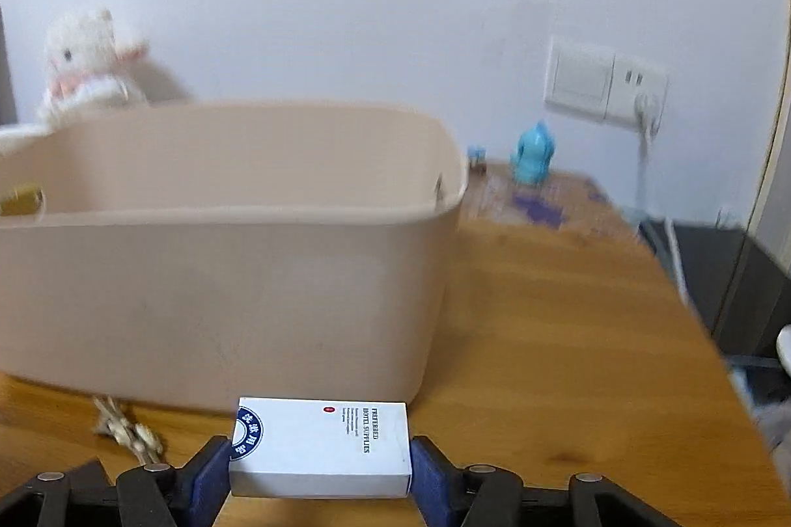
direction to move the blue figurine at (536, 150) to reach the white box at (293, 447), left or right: left
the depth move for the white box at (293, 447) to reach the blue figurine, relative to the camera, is farther
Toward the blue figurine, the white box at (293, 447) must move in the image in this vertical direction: up.
